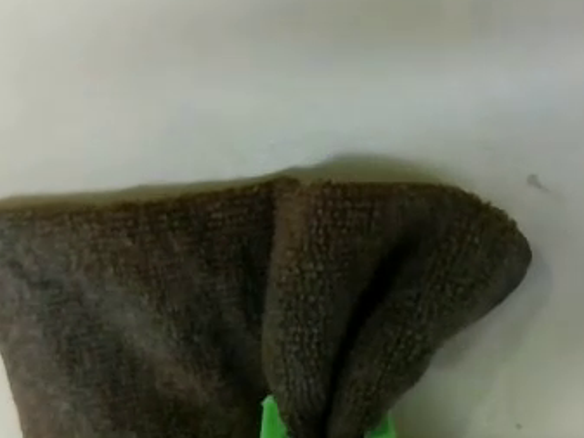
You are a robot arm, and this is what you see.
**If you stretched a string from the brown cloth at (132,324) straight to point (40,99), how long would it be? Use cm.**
6.2 centimeters

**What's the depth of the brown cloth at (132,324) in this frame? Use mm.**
143 millimeters

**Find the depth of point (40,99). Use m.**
0.151 meters

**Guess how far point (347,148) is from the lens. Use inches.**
5.6 inches

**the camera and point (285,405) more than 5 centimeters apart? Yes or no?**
yes

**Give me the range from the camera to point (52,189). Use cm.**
15.6 centimeters

